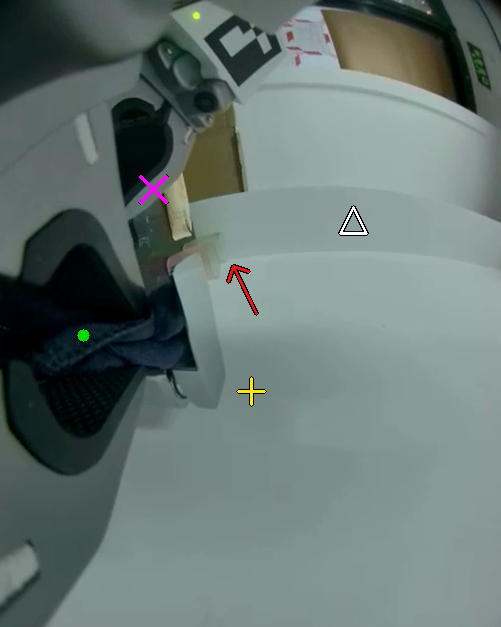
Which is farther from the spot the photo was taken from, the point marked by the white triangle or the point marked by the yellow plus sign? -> The point marked by the white triangle, by depth.
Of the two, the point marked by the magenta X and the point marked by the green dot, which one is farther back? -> The point marked by the magenta X sits farther back.
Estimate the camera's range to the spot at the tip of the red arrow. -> 0.525 m or so.
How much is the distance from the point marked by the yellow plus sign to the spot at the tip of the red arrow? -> Looks like 0.411 m.
